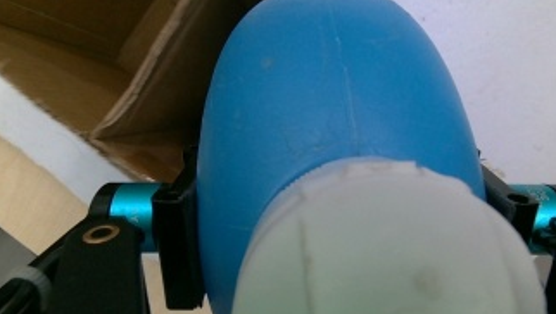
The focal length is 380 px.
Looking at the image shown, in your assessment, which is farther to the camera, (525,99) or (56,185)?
(56,185)

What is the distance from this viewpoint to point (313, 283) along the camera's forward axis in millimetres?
60

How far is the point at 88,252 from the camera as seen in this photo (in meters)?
0.077

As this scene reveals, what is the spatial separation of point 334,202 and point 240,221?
28 millimetres

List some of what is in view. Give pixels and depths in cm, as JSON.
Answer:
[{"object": "box", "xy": [66, 0], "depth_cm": 23.7}, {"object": "white cap", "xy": [385, 276], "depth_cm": 5.8}, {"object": "blue bottle", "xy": [334, 113], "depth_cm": 8.5}]

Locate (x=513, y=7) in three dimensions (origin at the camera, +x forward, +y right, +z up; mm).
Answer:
(287, 188, 119)

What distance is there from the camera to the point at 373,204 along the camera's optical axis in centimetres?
6.4

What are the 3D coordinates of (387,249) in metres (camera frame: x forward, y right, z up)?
(0.060, 0.018, -0.015)

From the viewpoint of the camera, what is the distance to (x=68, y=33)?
9.96 inches

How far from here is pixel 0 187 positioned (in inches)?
14.56

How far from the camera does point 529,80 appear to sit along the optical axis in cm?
29.2

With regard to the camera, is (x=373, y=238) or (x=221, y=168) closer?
(x=373, y=238)

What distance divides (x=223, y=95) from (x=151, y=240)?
0.138ft

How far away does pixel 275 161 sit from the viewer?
84 mm

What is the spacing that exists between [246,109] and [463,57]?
267 millimetres

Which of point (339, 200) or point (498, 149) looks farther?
point (498, 149)

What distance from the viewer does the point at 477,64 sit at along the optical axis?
295 mm

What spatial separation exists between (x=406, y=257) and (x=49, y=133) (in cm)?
36.9
